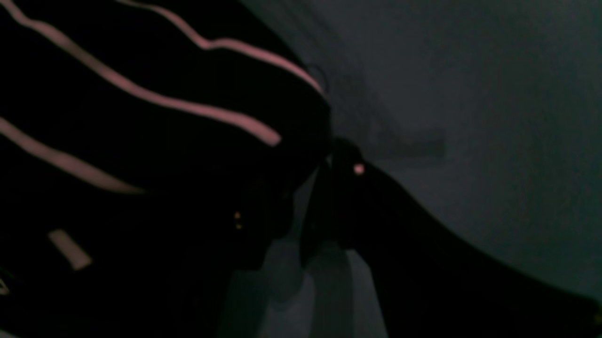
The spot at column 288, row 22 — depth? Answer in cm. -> About 12.0cm.
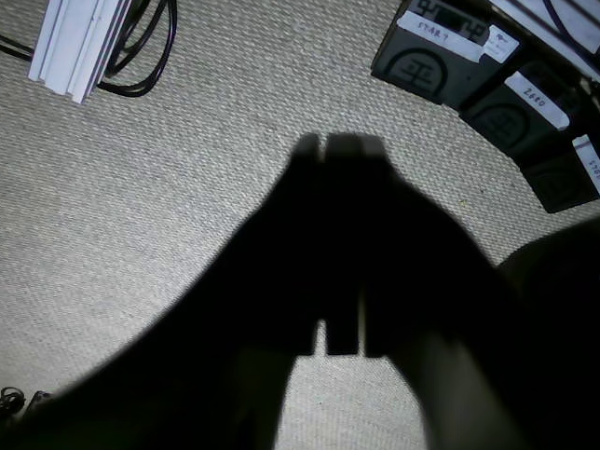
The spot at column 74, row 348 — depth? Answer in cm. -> About 108.0cm.
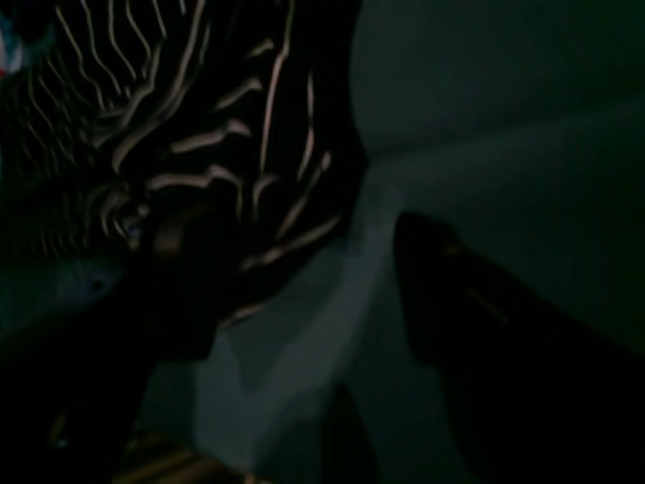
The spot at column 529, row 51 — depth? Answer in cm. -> About 14.7cm.
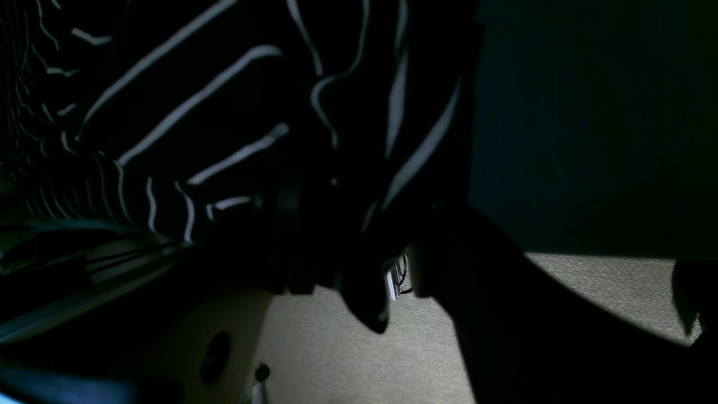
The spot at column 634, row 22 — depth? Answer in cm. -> About 8.1cm.
